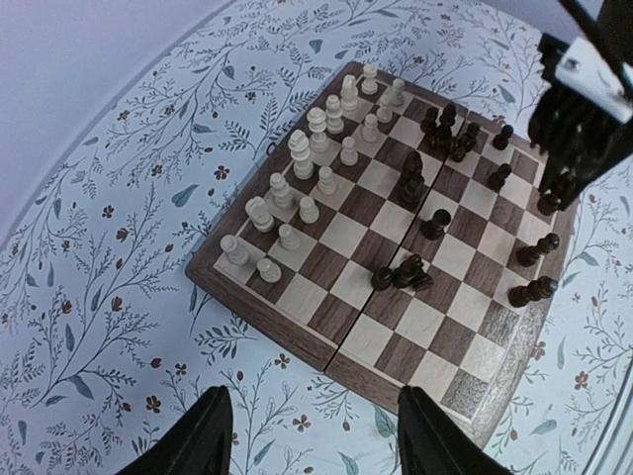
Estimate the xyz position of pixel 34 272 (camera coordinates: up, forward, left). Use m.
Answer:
(-0.049, 0.314, 0.343)

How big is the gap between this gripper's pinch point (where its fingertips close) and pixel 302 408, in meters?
0.179

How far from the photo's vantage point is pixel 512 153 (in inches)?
11.28

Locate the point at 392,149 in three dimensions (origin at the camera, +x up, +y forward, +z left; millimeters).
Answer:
(75, 297, -72)

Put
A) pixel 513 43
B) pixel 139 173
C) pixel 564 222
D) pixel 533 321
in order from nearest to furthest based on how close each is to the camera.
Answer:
1. pixel 533 321
2. pixel 564 222
3. pixel 139 173
4. pixel 513 43

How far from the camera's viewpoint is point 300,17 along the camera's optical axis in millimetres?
425

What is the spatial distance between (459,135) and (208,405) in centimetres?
31.3

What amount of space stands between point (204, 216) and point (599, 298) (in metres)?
0.408

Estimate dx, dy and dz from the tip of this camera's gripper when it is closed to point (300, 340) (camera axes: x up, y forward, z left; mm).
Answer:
(-29, 150, 10)

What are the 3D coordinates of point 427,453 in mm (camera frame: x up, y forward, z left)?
(-55, 69, -29)

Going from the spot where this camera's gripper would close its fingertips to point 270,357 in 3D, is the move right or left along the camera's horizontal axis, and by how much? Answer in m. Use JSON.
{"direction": "left", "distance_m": 0.036}

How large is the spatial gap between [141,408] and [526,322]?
343 millimetres

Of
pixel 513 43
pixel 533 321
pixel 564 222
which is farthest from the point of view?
pixel 513 43

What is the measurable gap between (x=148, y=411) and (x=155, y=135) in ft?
0.995

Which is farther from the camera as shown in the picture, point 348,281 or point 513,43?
point 513,43

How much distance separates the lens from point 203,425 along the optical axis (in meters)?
0.073

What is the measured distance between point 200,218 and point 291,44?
264 mm

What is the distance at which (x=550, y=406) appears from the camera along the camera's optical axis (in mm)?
223

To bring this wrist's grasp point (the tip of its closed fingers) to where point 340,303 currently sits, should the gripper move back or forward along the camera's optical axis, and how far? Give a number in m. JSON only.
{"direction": "forward", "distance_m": 0.158}

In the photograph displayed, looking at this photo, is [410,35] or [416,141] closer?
[416,141]

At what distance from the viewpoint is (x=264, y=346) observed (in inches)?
10.57

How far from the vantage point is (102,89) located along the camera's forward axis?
0.396m

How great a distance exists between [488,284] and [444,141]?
0.133 metres

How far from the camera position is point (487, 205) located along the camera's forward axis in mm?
270

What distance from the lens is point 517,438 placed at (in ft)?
0.712

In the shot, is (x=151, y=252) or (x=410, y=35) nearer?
(x=151, y=252)

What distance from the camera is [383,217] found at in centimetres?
27.3
